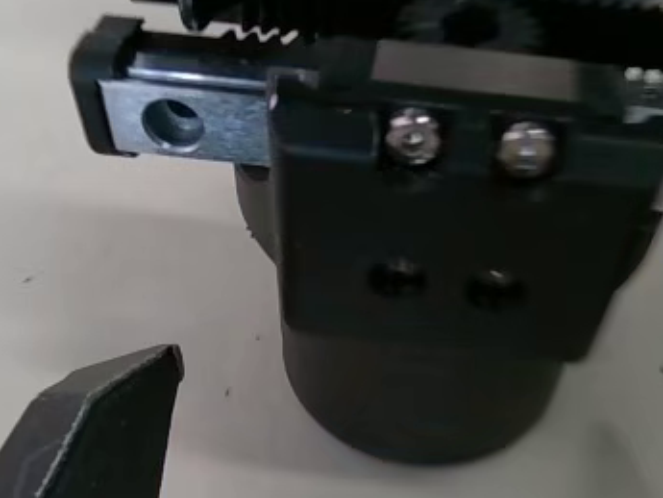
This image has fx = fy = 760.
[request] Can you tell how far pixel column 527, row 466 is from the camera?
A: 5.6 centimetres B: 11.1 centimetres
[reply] B
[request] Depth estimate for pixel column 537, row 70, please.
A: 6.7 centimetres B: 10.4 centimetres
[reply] A
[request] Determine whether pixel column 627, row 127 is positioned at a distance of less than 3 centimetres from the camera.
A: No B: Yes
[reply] A
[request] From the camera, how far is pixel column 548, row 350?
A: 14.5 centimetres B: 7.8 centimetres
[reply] B
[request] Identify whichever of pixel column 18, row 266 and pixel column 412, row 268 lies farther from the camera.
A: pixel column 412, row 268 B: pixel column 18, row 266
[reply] B
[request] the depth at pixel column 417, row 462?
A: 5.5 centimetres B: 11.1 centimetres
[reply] B
